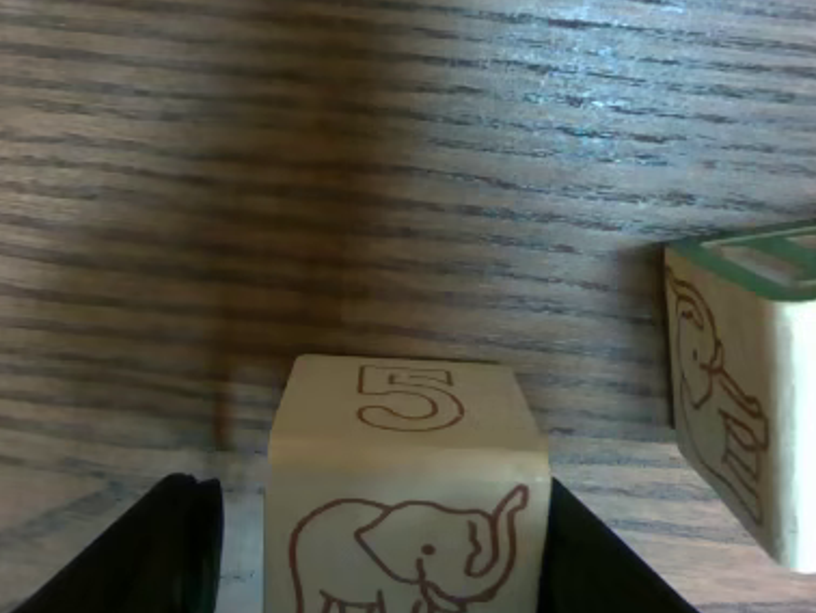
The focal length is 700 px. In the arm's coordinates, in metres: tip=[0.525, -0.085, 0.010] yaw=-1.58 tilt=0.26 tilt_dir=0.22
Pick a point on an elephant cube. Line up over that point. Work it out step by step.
Elephant cube: pixel (411, 473)
Where the gripper would land: (337, 514)
Error right in the picture ~ 0.009 m
Error up in the picture ~ 0.016 m
Picture right, in the arm's axes = (cos(yaw), sin(yaw)) = (cos(-1.58), sin(-1.58)) = (-0.009, -1.000)
Picture up, in the arm's axes = (-sin(yaw), cos(yaw)) = (1.000, -0.009)
Move = error right * picture right + error up * picture up = 0.009 * (-0.009, -1.000) + 0.016 * (1.000, -0.009) = (0.016, -0.009) m
New position = tip + move = (0.525, -0.085) + (0.016, -0.009) = (0.541, -0.094) m
Distance to move = sqrt(0.016**2 + (-0.009)**2) = 0.018 m
Already lined up (within 0.02 m)? 0.018 < 0.02, so yes
